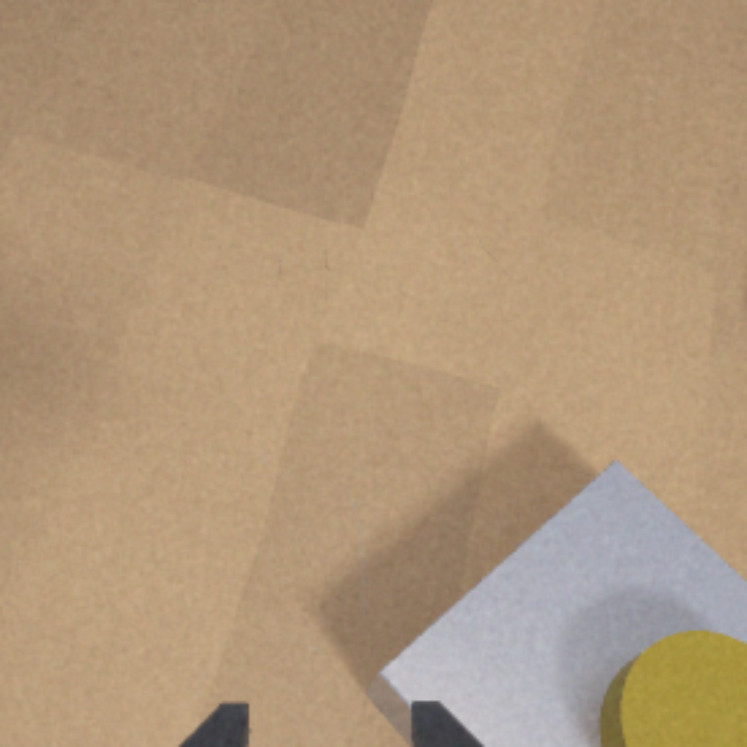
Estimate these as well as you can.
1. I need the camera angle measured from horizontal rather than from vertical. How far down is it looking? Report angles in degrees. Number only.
57
